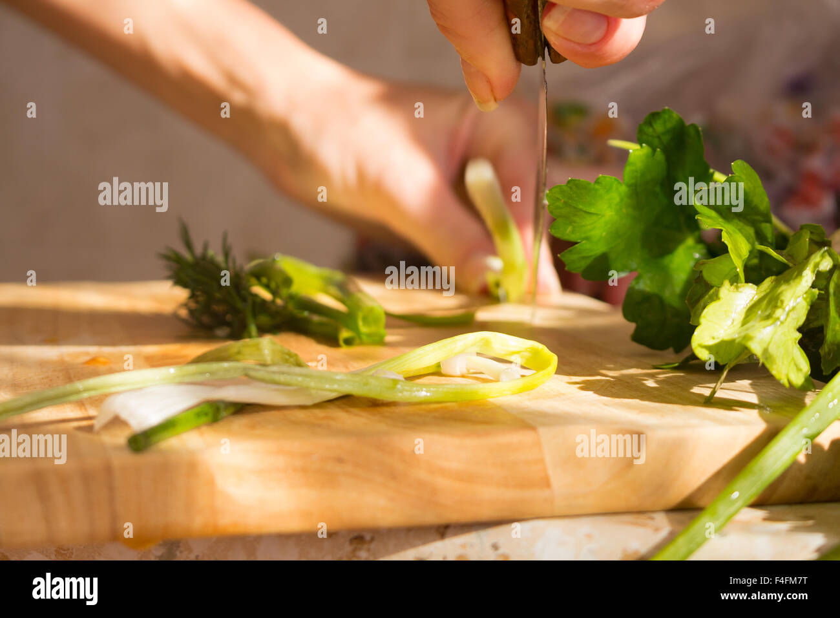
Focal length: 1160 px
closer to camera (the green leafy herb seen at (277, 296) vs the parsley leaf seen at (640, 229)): the parsley leaf
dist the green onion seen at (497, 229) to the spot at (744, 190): 19.7cm
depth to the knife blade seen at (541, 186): 43.6cm
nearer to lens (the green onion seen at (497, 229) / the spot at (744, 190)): the spot at (744, 190)
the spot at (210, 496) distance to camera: 31.5cm
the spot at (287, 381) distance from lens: 33.8cm
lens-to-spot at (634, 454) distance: 32.9cm
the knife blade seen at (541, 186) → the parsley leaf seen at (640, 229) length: 6.0cm
